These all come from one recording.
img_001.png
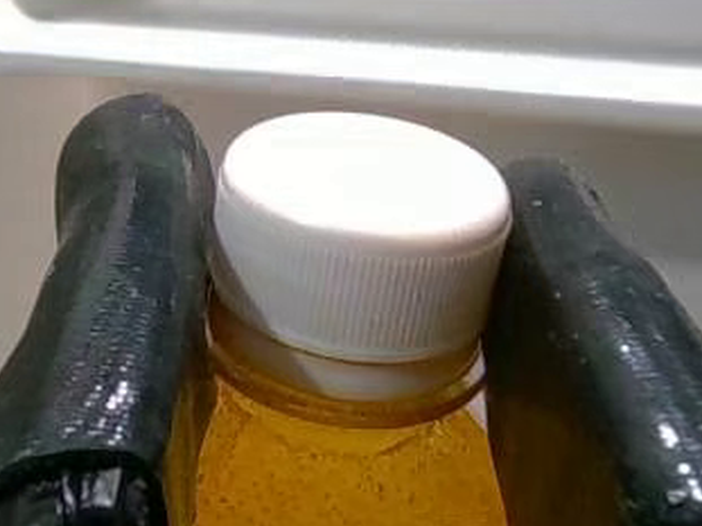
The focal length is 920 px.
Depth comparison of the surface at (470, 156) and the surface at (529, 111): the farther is the surface at (529, 111).
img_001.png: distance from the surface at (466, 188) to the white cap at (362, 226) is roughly 0.014 metres
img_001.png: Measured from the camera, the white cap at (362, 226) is 0.076 metres away.
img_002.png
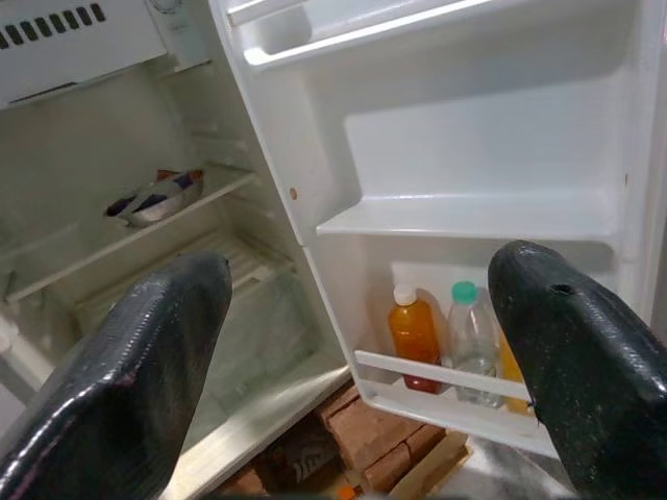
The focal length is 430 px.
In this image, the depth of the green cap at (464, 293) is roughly 0.511 metres.
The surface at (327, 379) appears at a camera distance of 0.800 metres.
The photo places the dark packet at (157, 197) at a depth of 0.609 metres.
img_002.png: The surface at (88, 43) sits 0.500 metres from the camera.
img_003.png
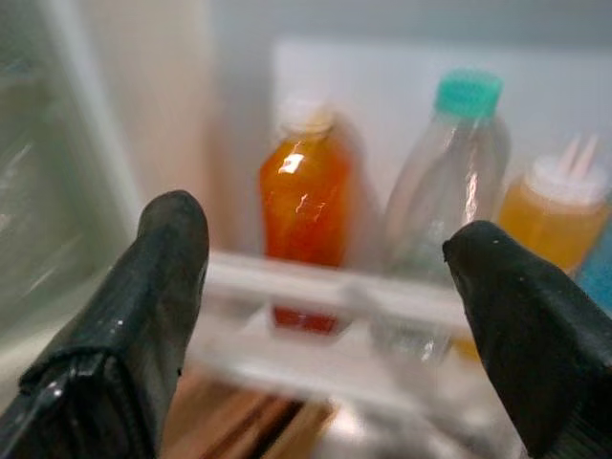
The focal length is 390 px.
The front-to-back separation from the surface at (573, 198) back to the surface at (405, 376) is 0.060 metres.
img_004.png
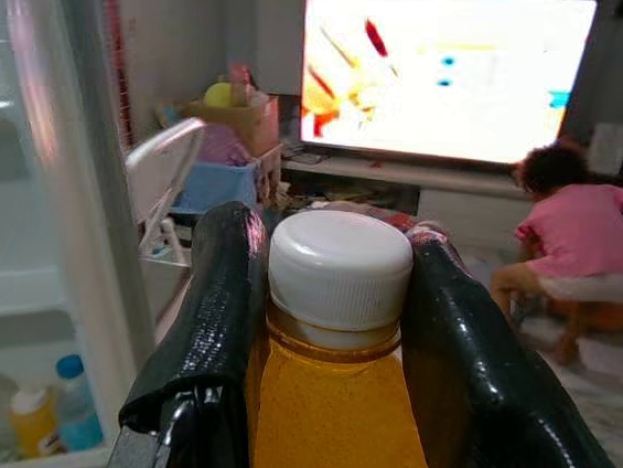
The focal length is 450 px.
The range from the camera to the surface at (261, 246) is 0.085 metres.
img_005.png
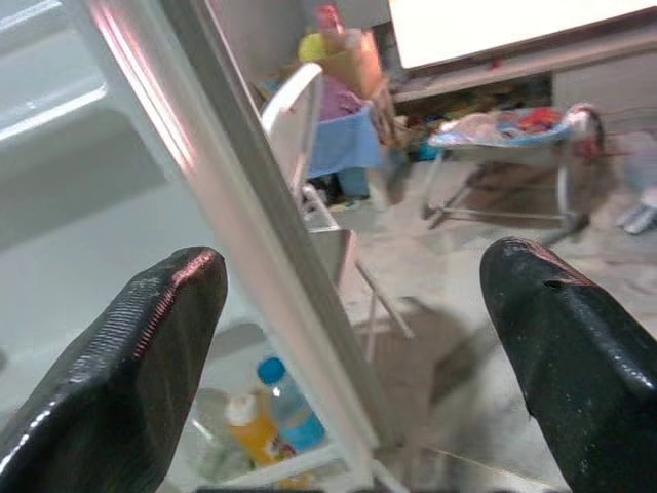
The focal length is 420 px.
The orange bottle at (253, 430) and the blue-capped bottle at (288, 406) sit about 0.054 metres from each other.
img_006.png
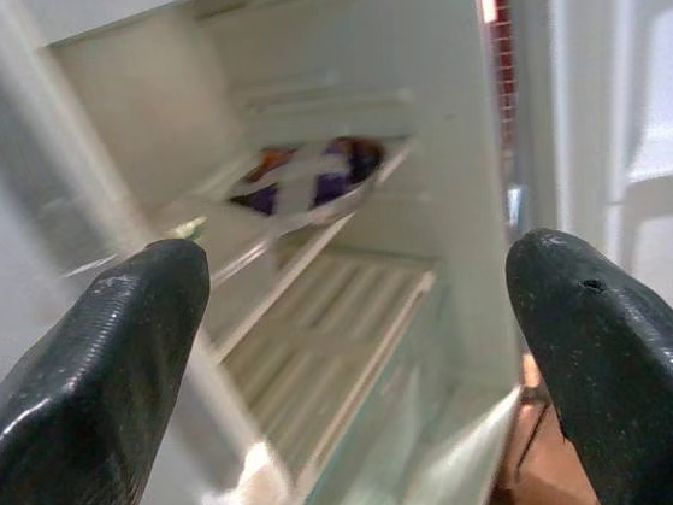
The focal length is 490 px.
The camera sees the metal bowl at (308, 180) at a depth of 0.449 metres.
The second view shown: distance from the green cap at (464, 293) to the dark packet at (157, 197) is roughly 0.443 metres
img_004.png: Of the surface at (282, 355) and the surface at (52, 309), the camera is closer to the surface at (282, 355).
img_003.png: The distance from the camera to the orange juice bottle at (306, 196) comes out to 0.235 metres.
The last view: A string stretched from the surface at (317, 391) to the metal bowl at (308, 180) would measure 0.211 metres.
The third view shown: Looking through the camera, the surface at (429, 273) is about 0.234 metres away.
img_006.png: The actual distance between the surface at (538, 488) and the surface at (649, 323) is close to 0.718 metres.
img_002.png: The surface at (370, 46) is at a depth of 0.403 metres.
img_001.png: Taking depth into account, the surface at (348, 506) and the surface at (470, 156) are 0.036 metres apart.
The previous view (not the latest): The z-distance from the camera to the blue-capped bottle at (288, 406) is 0.496 metres.
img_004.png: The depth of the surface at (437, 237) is 0.092 metres.
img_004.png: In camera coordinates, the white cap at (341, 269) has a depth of 0.077 metres.
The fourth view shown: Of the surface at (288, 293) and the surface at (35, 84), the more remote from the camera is the surface at (35, 84).
